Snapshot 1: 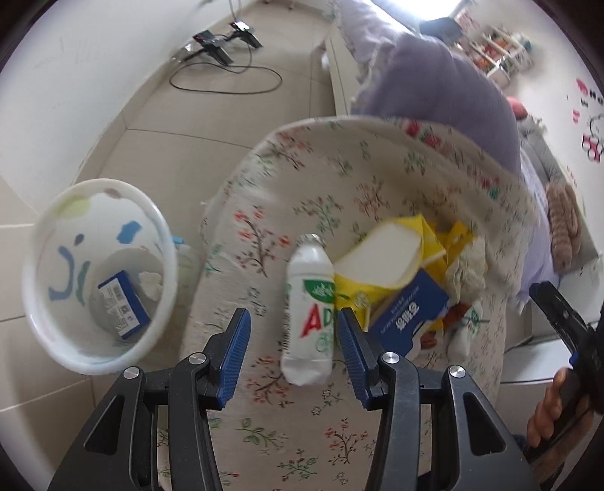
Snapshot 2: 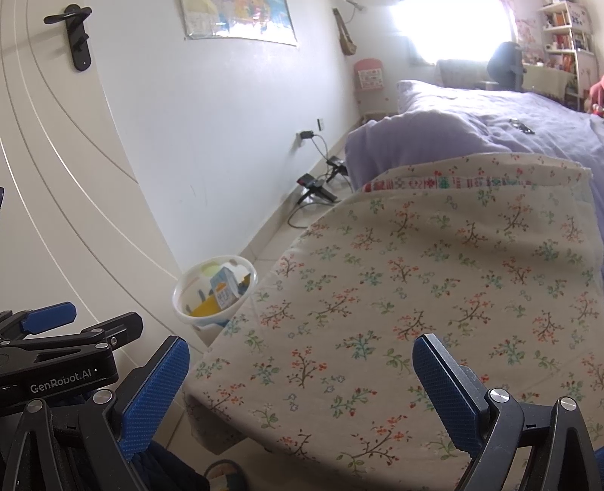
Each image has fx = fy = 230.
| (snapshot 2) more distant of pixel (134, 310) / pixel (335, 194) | pixel (335, 194) |
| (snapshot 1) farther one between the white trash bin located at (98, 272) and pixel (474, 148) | the white trash bin located at (98, 272) |
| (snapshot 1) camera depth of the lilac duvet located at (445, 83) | 6.4 inches |
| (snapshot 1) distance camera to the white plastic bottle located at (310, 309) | 6.6 inches |
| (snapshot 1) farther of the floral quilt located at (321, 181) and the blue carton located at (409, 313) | the floral quilt |
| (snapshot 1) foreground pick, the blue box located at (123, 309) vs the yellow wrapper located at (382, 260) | the yellow wrapper |
